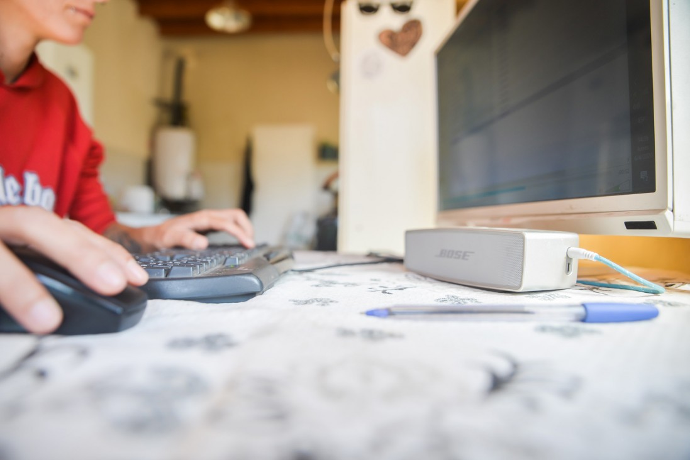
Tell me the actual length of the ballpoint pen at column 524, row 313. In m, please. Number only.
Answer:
0.150
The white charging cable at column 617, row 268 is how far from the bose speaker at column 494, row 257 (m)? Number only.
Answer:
0.080
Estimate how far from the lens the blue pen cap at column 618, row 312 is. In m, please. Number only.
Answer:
0.239
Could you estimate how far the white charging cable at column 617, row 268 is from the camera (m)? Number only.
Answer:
0.311
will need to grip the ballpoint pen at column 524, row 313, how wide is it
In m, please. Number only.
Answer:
0.007
